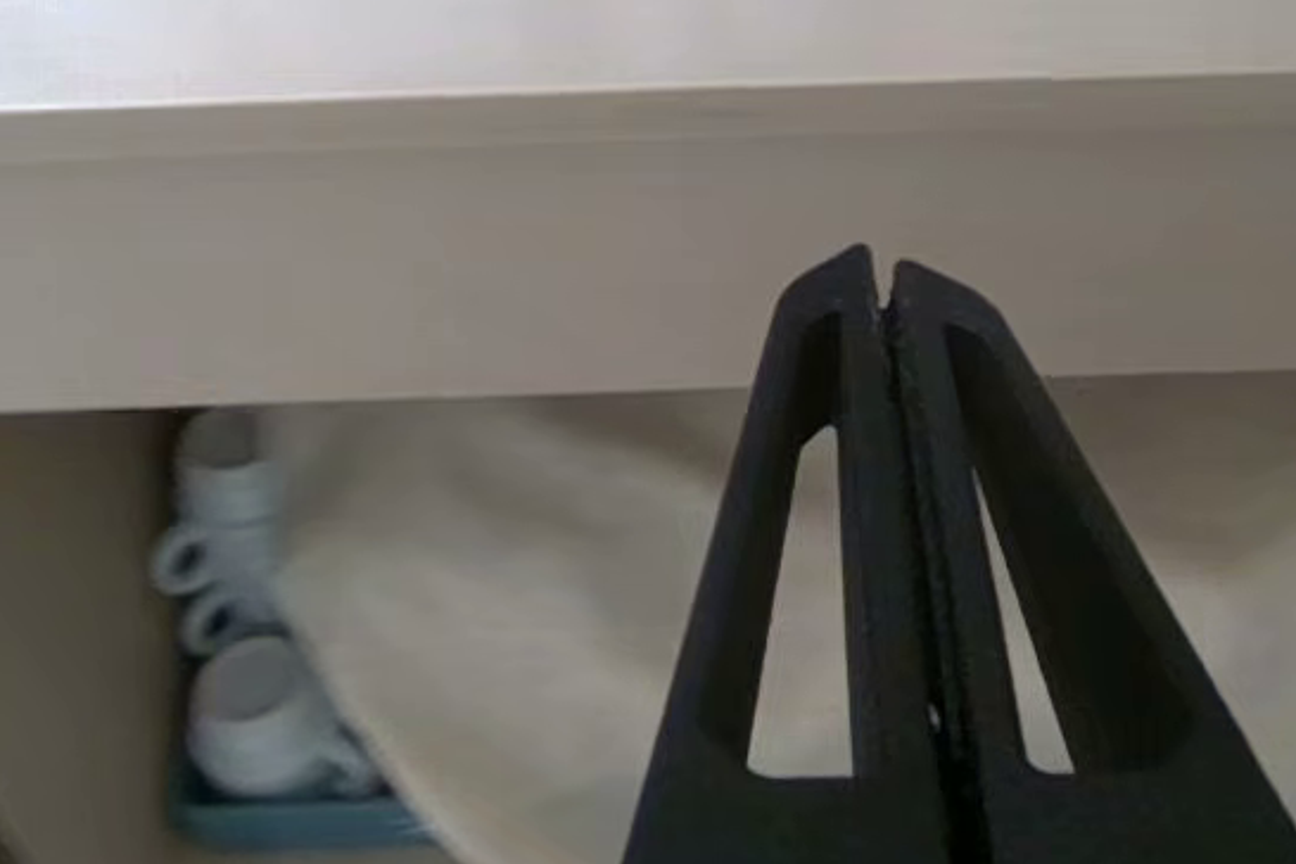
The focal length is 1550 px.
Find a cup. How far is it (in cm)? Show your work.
Location: (267, 739)
Endpoints: (214, 658), (303, 793)
Size in the image = sqrt((303 - 214)**2 + (793 - 658)**2) = 162 px
Actual size ~ 7.7 cm
Distance from the camera = focal length * actual size / size in the image = 1550 * 7.7 / 162 = 73.7 cm
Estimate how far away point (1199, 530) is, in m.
0.648
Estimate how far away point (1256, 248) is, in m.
0.398
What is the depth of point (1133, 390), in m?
0.684
